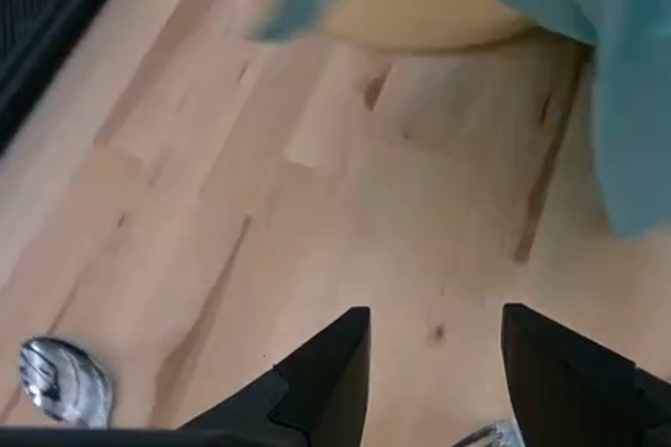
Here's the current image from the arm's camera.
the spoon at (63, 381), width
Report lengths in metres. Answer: about 0.053 m
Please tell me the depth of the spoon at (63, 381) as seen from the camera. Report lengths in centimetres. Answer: about 27.4 cm
